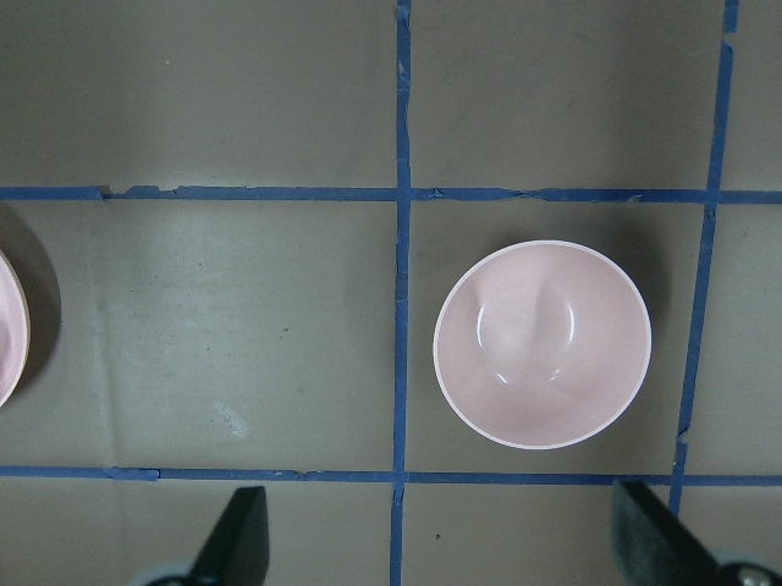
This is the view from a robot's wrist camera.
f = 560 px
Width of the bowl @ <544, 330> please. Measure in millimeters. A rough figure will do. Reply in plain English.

Width-wise, the bowl @ <544, 330> comes in at 149 mm.

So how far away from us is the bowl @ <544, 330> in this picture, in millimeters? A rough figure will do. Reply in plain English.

The bowl @ <544, 330> lies at roughly 452 mm from the camera.

